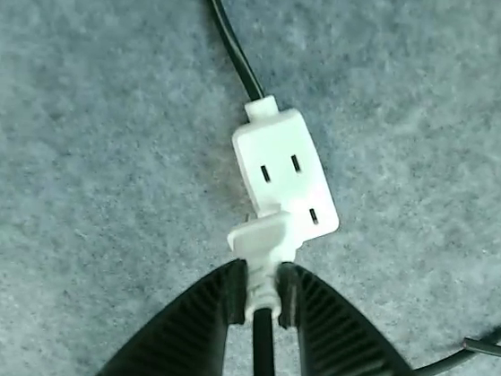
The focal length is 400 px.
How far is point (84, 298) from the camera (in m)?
0.179
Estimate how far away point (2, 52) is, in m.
0.144
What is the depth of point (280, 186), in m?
0.151
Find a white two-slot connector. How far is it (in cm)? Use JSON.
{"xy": [276, 153], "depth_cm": 14.9}
